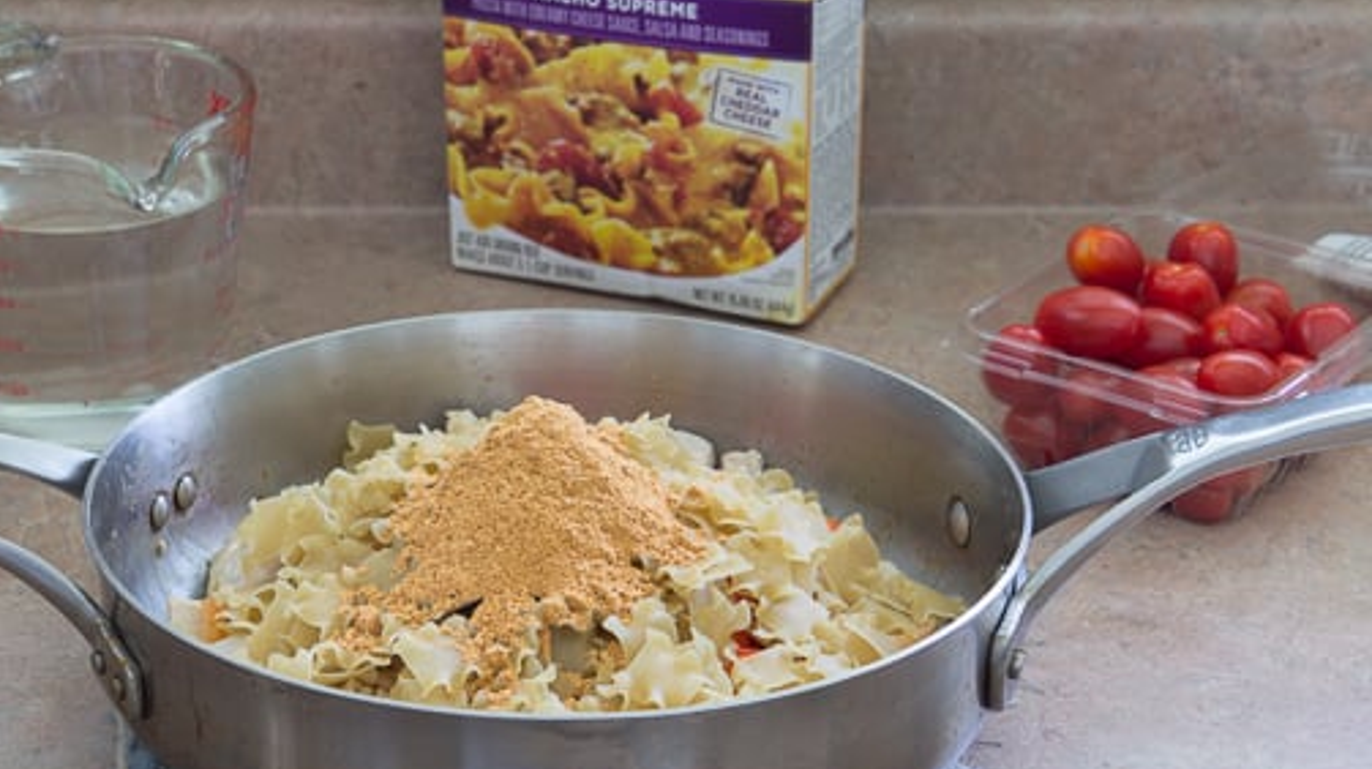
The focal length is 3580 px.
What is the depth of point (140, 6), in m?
1.428
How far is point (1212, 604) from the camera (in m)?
1.174
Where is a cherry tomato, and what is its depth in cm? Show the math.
Pixel: (1089, 323)
Edge pixels: (1037, 314), (1144, 328)
Size in the image = √((1144 − 1037)² + (328 − 314)²) = 108 px
Physical size ≈ 3.8 cm
Depth = focal length × physical size / size in the image = 3580 × 3.8 / 108 = 126.0 cm
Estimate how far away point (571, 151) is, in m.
1.350
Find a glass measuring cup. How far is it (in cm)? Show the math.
Pixel: (77, 222)
Edge pixels: (72, 440), (83, 36)
Size in the image = √((83 − 72)² + (440 − 36)²) = 404 px
Physical size ≈ 14.3 cm
Depth = focal length × physical size / size in the image = 3580 × 14.3 / 404 = 126.7 cm
